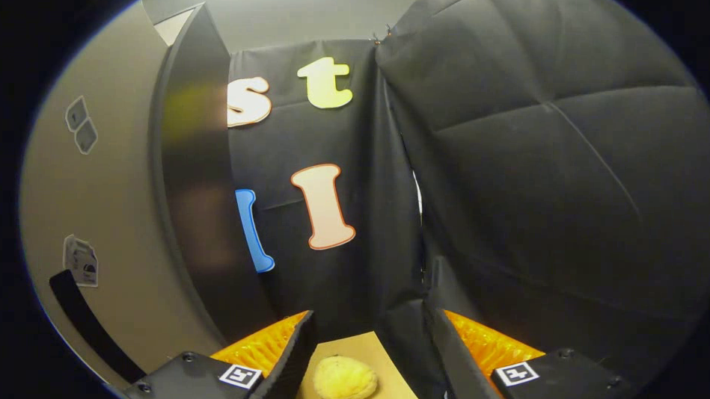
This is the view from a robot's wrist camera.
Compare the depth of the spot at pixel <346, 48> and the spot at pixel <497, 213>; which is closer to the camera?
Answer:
Of the spot at pixel <346, 48> and the spot at pixel <497, 213>, nearest the camera position is the spot at pixel <497, 213>.
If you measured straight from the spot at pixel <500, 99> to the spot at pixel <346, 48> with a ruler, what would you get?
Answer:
The distance from the spot at pixel <500, 99> to the spot at pixel <346, 48> is 79.2 centimeters.
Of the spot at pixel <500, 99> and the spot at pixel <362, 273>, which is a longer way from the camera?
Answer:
In terms of distance to the camera, between the spot at pixel <500, 99> and the spot at pixel <362, 273> the larger belongs to the spot at pixel <362, 273>.
